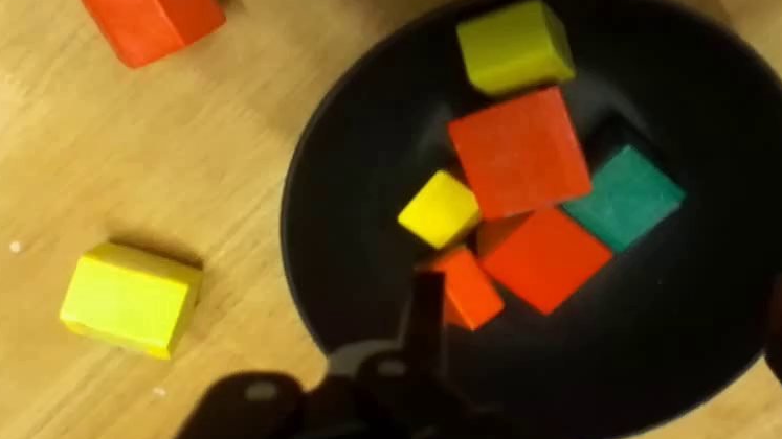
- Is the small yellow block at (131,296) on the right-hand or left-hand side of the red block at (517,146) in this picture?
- left
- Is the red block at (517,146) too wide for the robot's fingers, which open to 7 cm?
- no
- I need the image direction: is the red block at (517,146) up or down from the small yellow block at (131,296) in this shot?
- up
